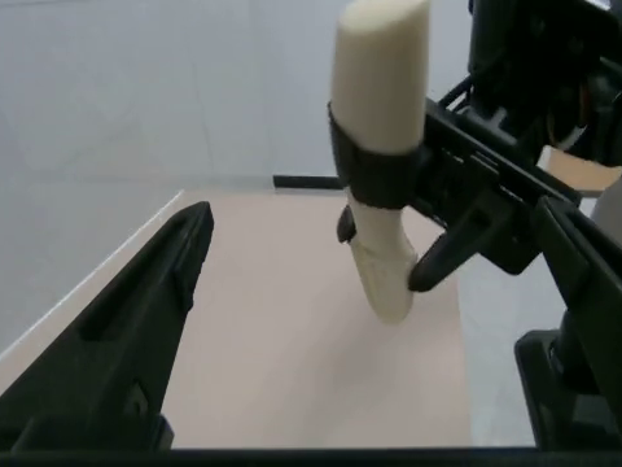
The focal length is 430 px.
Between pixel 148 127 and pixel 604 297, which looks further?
pixel 148 127

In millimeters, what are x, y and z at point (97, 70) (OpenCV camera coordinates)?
(-341, -261, 701)

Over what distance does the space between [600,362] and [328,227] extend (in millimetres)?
709

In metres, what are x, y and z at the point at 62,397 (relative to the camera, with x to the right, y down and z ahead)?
(-0.039, 0.026, 0.069)

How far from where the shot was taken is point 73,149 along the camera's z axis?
661 mm

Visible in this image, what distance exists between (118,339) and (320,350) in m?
0.470

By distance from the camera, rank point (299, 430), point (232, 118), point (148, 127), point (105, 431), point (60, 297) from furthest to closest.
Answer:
1. point (232, 118)
2. point (148, 127)
3. point (60, 297)
4. point (299, 430)
5. point (105, 431)

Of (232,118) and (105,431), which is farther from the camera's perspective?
(232,118)

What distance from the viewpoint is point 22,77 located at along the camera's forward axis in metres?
0.577

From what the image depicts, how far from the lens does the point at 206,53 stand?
1.045 metres

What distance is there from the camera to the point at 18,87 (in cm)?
57.1

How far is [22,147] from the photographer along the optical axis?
581 mm

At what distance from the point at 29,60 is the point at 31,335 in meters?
0.365

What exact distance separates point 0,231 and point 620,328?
2.149ft

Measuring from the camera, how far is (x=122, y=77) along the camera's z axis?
2.488 ft

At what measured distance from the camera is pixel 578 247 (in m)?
0.099

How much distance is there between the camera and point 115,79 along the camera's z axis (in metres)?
0.744

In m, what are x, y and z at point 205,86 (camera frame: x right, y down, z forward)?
(-0.256, -0.356, 1.044)

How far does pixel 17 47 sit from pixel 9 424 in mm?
657

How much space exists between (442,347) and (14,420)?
1.684 feet

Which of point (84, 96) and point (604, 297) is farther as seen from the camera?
point (84, 96)

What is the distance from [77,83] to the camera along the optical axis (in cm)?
66.2

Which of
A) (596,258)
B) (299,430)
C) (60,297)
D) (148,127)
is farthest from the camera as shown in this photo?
(148,127)
